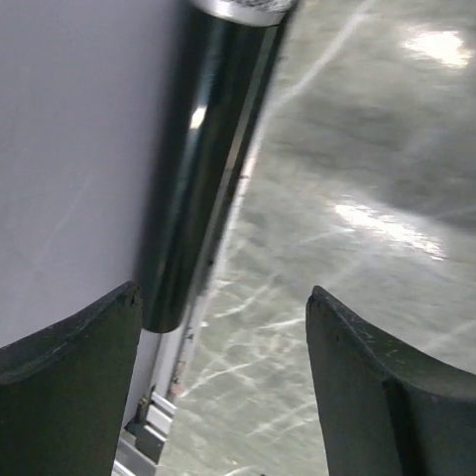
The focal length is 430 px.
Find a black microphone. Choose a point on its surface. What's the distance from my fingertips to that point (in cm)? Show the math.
Where the fingertips would meet: pixel (224, 291), depth ≈ 14.9 cm
Black microphone: pixel (235, 29), depth ≈ 16.9 cm
Ahead = object depth - fingertip depth = 16.9 - 14.9 = 2.0 cm
Right of the fingertips ≈ 0.4 cm
Down from the fingertips ≈ -10.1 cm
Total distance = sqrt(ahead^2 + right^2 + down^2) = sqrt(2.0^2 + 0.4^2 + (-10.1)^2) = 10.3 cm
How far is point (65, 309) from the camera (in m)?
0.209
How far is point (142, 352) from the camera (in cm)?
30.7
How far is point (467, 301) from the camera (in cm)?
18.3
